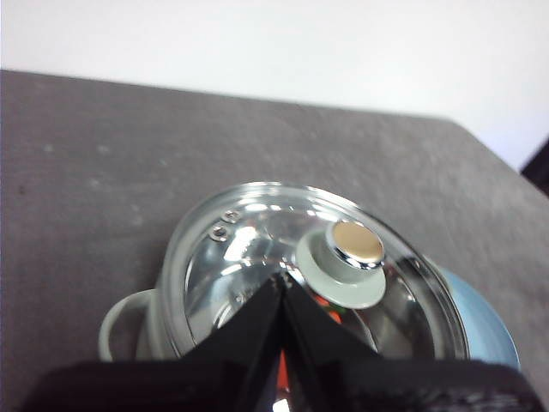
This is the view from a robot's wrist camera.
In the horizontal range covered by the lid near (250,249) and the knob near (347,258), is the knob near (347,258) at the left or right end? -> right
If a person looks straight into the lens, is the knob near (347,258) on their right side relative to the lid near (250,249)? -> no
